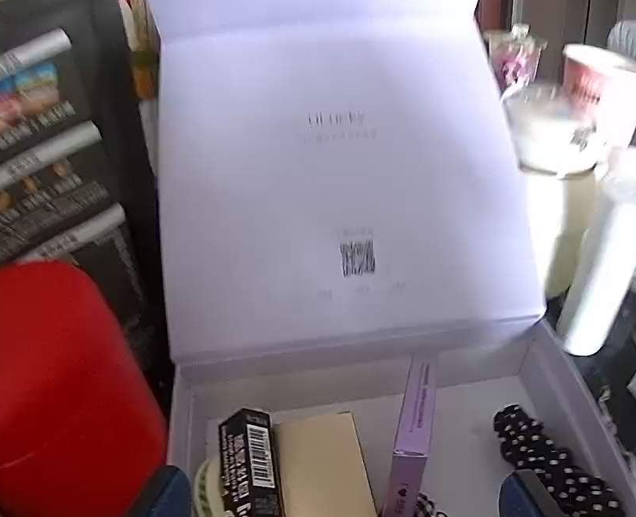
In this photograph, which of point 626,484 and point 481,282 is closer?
point 626,484

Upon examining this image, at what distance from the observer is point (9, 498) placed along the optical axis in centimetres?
14.3

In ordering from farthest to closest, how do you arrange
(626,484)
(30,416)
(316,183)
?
(316,183) → (626,484) → (30,416)

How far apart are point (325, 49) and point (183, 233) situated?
0.153 metres

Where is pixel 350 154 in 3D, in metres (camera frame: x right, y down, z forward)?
(0.019, -0.063, 0.287)

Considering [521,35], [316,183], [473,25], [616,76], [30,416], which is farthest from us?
[521,35]

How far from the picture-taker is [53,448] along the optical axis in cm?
14.8

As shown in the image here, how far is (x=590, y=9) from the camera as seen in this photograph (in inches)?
91.57

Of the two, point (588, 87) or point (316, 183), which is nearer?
point (316, 183)

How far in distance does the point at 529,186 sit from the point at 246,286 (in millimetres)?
194

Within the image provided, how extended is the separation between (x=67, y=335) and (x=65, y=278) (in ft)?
0.103

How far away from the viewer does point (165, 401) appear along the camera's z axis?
0.300m

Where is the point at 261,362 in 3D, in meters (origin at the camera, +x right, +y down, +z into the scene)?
(-0.032, 0.058, 0.267)

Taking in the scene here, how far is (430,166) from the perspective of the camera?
0.939ft

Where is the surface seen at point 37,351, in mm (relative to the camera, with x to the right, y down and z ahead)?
(-103, 29, 152)

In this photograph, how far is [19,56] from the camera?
0.643ft

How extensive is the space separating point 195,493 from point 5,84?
0.772 ft

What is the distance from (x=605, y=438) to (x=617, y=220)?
0.132 meters

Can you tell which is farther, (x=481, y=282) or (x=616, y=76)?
(x=616, y=76)

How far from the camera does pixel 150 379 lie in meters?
0.300

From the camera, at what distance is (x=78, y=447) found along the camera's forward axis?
158 mm

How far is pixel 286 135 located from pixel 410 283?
117 millimetres

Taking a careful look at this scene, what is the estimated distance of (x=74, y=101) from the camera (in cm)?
21.9
